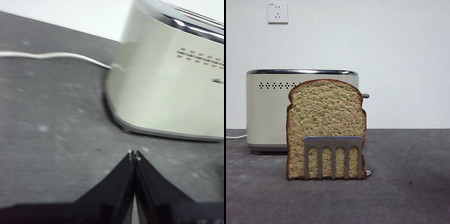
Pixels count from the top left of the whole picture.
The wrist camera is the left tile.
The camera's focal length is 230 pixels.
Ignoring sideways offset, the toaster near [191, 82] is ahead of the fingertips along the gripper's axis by 0.184 meters.
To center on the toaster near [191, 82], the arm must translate right.
